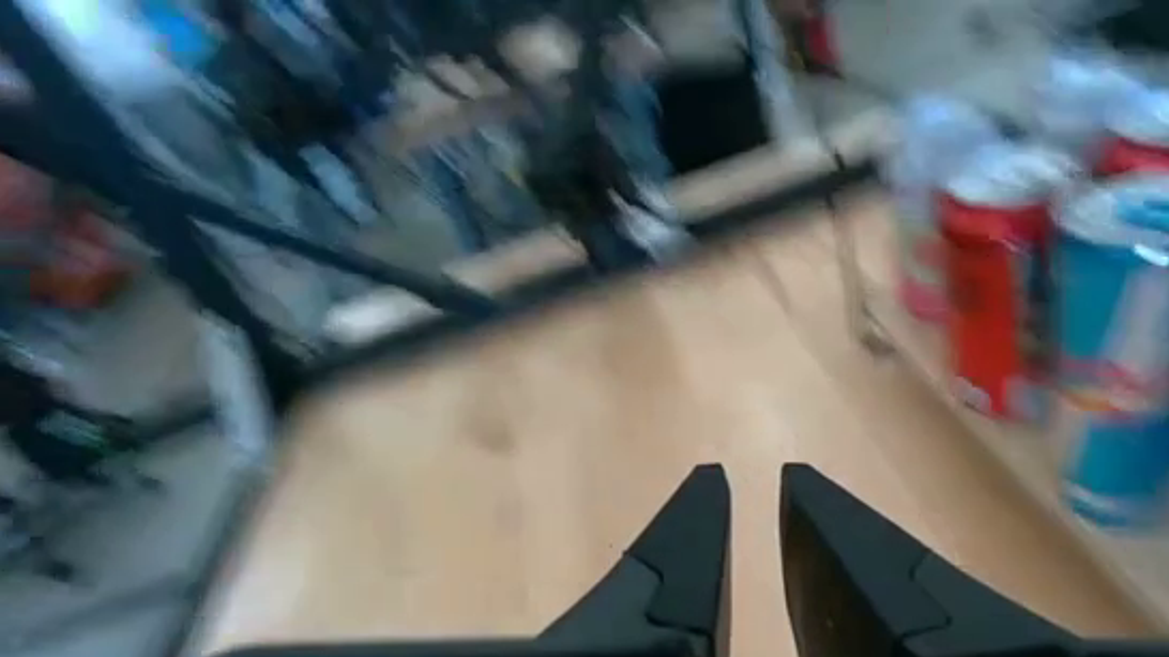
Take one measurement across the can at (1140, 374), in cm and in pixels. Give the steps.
Physical size ≈ 13.9 cm
Edges: (1131, 527), (1153, 175)
Apparent size = √((1153 − 1131)² + (527 − 175)²) = 353 px
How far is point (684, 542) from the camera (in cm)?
7.8
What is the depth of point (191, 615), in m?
0.480
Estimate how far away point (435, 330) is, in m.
0.716
